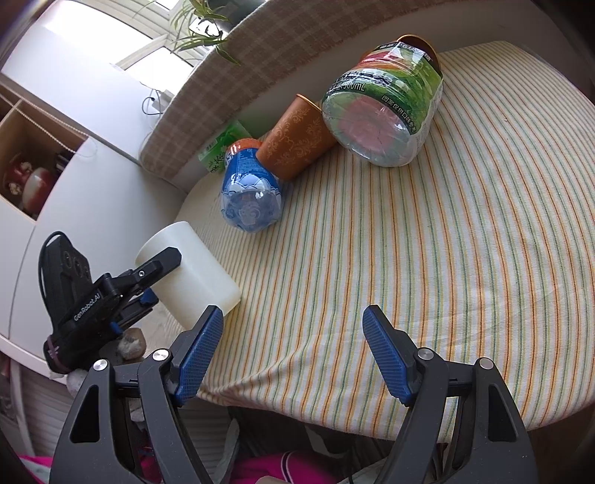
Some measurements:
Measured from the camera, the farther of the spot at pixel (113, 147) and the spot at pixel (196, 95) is the spot at pixel (113, 147).
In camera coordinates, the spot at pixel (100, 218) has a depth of 0.441m.
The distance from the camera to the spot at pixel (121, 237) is 0.485m.
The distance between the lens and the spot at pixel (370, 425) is 0.102m.
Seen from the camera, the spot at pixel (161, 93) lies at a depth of 0.532m.
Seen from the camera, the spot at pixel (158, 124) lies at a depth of 0.419m.
